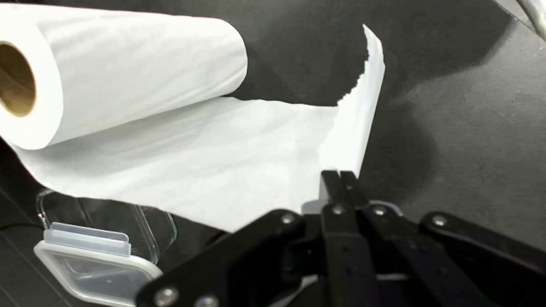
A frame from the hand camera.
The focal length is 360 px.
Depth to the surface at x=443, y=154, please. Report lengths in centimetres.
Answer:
31.4 cm.
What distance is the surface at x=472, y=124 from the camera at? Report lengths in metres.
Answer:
0.298 m.
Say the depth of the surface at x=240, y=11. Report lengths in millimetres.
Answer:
348 mm.
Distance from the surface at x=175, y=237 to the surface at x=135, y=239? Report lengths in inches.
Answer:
2.2 in.
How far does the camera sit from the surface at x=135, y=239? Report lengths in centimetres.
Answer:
41.3 cm.
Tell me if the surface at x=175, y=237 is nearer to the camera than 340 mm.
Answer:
No.
